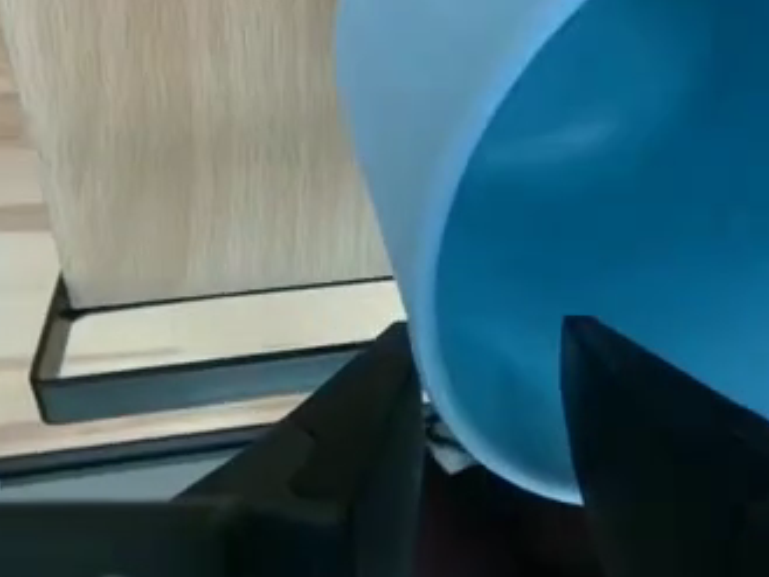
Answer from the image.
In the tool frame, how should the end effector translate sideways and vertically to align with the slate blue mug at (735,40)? Right by 5.3cm, up by 3.8cm.
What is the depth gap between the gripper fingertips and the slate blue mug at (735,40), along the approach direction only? 5.8cm.
